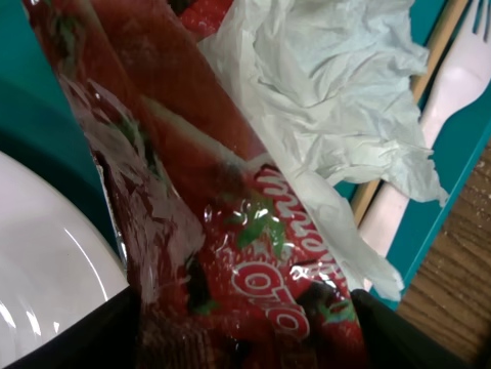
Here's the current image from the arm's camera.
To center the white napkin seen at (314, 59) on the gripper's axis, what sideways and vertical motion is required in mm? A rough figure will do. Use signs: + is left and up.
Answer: -24, 61
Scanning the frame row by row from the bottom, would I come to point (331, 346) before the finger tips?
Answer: yes
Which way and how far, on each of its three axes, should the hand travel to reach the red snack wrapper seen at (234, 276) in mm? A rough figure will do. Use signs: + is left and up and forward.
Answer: 2, 27, -19
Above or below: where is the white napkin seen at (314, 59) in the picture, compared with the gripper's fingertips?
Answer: above
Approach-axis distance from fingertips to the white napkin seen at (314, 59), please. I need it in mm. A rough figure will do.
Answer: 51
